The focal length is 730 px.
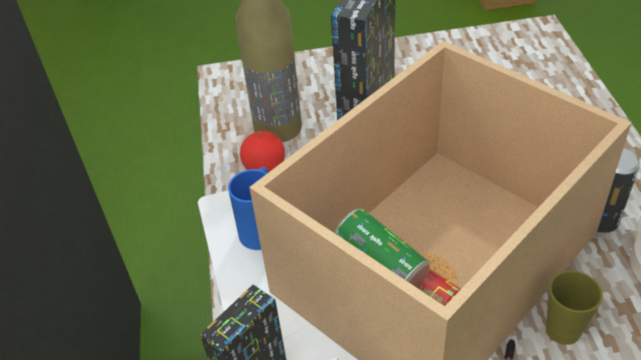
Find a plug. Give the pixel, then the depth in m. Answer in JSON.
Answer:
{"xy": [509, 352], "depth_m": 0.953}

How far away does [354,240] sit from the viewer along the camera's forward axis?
36.99 inches

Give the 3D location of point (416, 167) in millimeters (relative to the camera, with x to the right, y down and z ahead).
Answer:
(158, -21, 1200)

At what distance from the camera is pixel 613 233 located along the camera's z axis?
1.097 m

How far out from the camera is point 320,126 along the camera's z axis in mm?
1313

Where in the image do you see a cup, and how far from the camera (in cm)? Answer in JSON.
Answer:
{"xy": [572, 297], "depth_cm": 96.9}

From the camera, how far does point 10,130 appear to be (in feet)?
3.883

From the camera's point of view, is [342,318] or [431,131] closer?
[342,318]

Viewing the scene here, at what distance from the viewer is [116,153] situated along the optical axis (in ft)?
8.001

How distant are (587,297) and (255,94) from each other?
61.1 centimetres

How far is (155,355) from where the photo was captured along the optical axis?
187.5 cm

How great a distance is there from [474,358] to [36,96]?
92.9cm

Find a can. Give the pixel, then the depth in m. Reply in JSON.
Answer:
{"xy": [383, 246], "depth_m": 0.926}

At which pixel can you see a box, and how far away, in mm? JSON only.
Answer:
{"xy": [362, 46], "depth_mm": 1166}

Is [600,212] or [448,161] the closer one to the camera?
[600,212]

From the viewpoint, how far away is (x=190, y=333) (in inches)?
75.47

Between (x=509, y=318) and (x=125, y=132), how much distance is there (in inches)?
72.87

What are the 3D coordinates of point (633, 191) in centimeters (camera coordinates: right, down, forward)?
(49.8, 1.8, 115.5)

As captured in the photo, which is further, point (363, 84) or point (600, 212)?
point (363, 84)

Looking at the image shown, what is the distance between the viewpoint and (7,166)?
1.147 m

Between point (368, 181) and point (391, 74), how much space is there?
335mm
